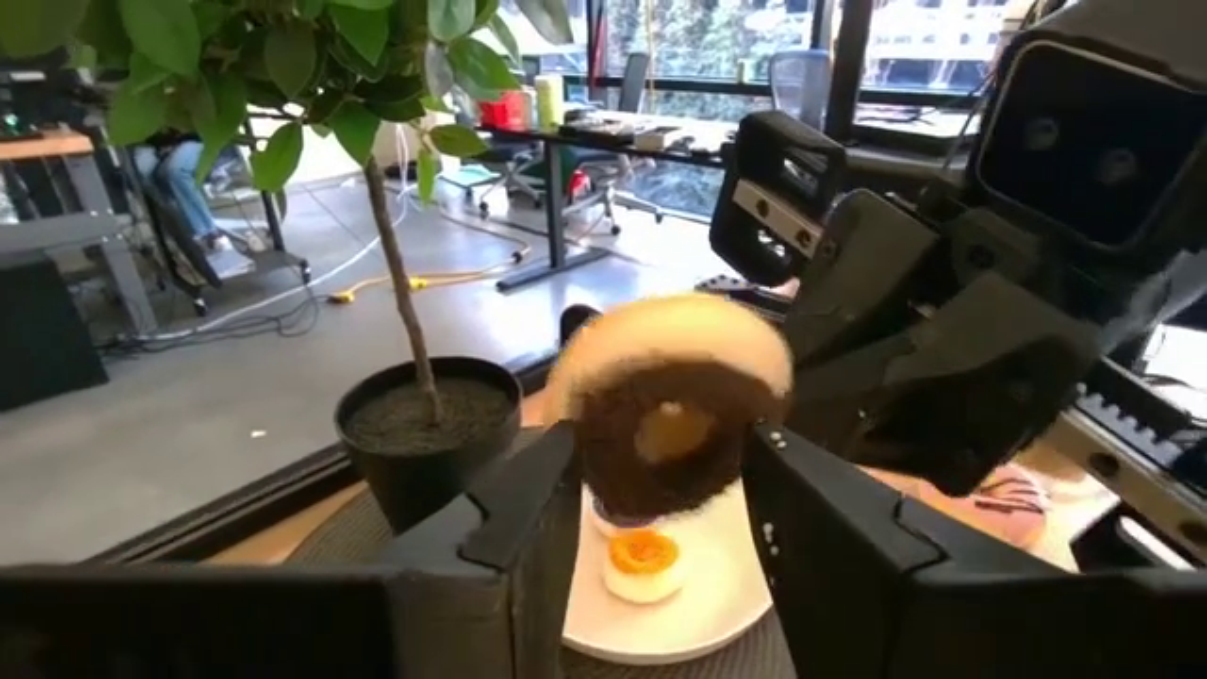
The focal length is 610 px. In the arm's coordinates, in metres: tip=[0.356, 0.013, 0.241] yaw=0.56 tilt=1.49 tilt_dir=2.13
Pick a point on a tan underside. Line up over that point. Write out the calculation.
Tan underside: at (670, 425)
Going straight down, the gripper lands at: (665, 451)
Offset right in the image ≈ 0.001 m
Offset up in the image ≈ 0.004 m
Image right, in the arm's axes = (cos(yaw), sin(yaw)) = (cos(0.56), sin(0.56)) = (0.847, 0.531)
Image up, in the arm's axes = (-sin(yaw), cos(yaw)) = (-0.531, 0.847)
Move = offset right × image right + offset up × image up = 0.001 × (0.847, 0.531) + 0.004 × (-0.531, 0.847) = (-0.001, 0.004) m
New position = tip + move = (0.356, 0.013) + (-0.001, 0.004) = (0.355, 0.017) m
Length of the move = √((-0.001)² + 0.004²) = 0.004 m
Lined up before the move (within 0.02 m)? 0.004 < 0.02, so yes
